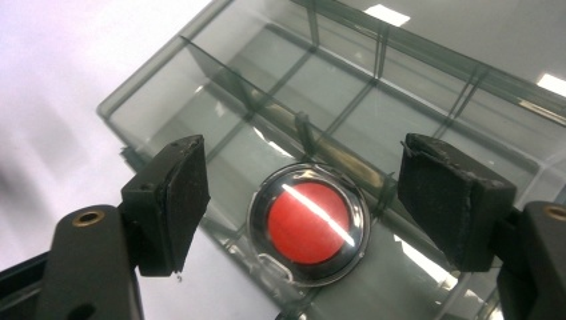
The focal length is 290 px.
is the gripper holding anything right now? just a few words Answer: doesn't look like it, fingers are open
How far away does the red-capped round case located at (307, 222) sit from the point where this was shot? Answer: 5.6 inches.
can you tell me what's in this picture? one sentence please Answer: a gripper's two dark fingers are over a clear plastic box with compartments, which has a round black-rimmed object with a red center in it, on a pale surface.
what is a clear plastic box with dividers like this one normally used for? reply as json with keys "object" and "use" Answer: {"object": "clear plastic box with dividers", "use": "storing and sorting small items"}
